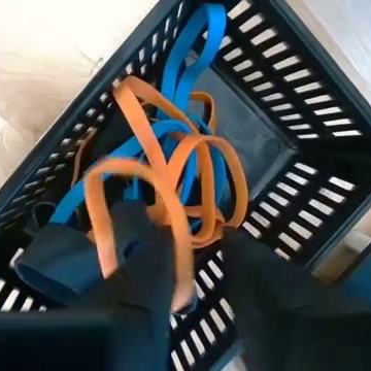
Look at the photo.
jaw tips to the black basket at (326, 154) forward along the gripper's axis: 61 mm
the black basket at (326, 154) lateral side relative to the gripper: right
